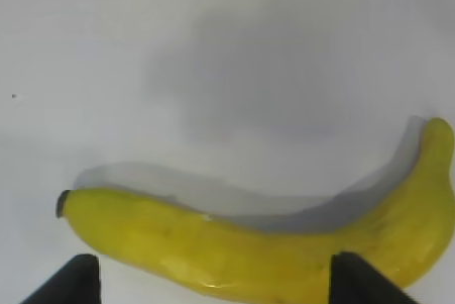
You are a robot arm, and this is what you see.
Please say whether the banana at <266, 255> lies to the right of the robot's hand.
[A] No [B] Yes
B

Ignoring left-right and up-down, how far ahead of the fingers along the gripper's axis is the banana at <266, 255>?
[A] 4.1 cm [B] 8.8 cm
B

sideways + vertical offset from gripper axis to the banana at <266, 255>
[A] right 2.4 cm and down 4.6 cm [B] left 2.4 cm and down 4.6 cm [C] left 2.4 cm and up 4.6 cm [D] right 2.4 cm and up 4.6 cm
A

